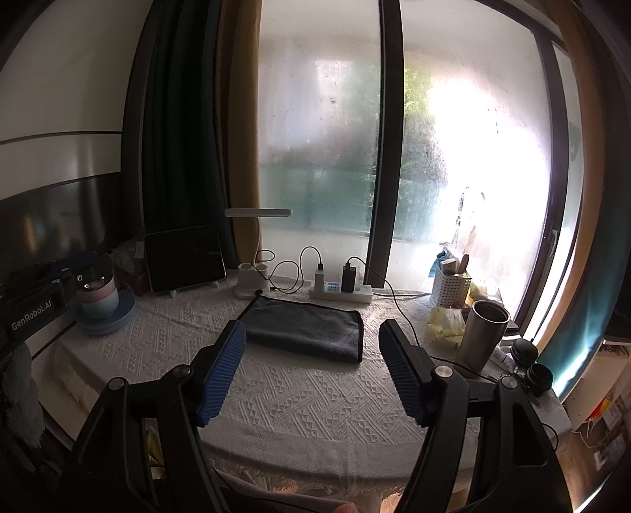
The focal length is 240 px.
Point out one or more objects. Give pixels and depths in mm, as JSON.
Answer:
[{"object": "white desk lamp", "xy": [252, 279], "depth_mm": 704}, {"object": "blue plate", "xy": [122, 316], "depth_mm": 442}, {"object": "white textured tablecloth", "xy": [299, 398], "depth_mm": 371}, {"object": "dark tablet", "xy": [185, 258], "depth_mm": 668}, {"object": "grey towel", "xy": [303, 329], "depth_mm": 549}, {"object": "steel tumbler", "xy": [483, 336], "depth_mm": 353}]

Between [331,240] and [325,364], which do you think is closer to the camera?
[325,364]

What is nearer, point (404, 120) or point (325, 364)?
point (325, 364)

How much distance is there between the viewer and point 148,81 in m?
0.492

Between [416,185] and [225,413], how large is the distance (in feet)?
2.700

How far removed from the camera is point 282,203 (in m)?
0.857

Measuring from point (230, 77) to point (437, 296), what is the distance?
2.938ft

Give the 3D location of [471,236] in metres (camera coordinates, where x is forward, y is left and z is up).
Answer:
(0.781, -0.600, 0.089)

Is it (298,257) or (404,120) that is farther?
(298,257)

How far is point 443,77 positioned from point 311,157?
0.587m

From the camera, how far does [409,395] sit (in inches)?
2.91

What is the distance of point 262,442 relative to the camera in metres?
0.279

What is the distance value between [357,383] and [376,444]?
137mm

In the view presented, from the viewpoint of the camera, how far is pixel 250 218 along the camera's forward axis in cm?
72.5

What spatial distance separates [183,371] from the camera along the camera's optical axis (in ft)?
0.239

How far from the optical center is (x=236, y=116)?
0.586 metres

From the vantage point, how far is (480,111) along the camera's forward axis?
0.605 m

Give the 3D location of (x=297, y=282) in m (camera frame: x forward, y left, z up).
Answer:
(0.792, 0.052, -0.075)
